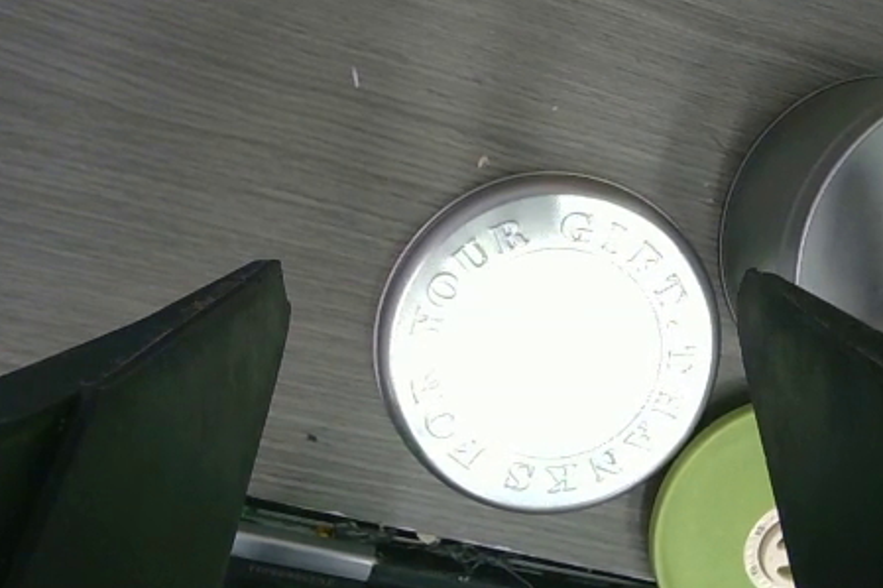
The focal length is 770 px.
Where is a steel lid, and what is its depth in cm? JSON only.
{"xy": [545, 343], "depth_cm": 28.8}
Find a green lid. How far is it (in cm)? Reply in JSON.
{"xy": [720, 559], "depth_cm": 31.1}
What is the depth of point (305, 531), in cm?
29.9
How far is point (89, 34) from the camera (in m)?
0.265
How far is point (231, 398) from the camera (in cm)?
11.9
